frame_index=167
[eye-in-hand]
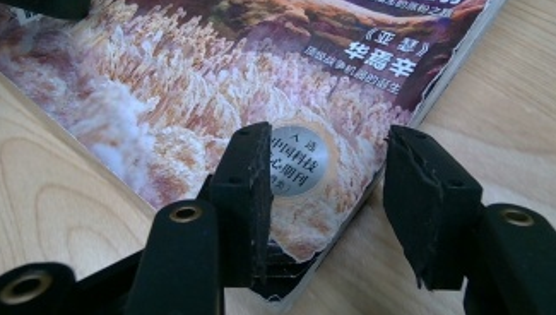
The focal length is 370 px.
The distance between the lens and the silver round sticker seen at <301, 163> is 0.101 m.
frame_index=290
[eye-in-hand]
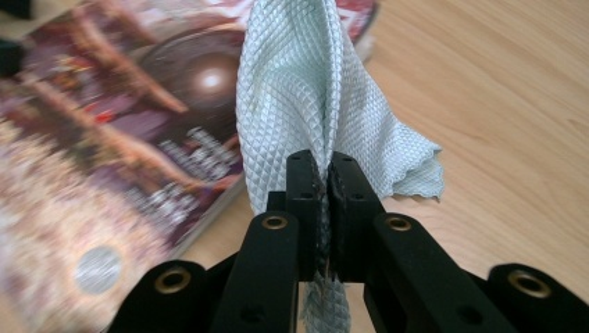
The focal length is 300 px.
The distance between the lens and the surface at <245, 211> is 0.182 m.
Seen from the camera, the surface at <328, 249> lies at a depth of 0.089 m.
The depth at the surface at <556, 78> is 0.242 m.
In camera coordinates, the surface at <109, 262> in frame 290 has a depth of 0.165 m.
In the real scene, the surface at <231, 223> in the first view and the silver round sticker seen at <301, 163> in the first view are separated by 0.034 m, point to point.
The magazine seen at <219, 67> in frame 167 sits 0.127 m from the camera.
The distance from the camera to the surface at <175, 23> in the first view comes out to 0.148 m.
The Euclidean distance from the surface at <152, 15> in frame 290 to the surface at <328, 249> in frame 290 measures 0.227 m.
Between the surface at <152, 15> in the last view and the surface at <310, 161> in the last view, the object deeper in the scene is the surface at <152, 15> in the last view.
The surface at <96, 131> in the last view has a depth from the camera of 0.187 m.
